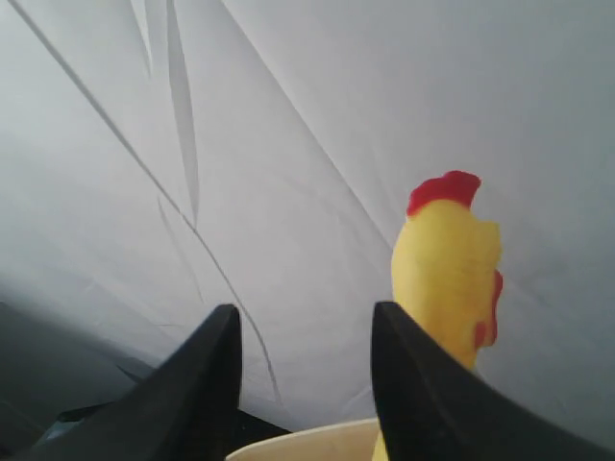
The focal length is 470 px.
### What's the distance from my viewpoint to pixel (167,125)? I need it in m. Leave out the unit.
0.365

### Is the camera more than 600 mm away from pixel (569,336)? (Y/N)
N

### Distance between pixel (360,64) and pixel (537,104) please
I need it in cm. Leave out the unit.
10.8

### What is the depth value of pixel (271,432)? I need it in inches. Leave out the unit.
25.9

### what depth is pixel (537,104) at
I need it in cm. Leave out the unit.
28.2

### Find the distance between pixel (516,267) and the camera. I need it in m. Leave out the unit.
0.359

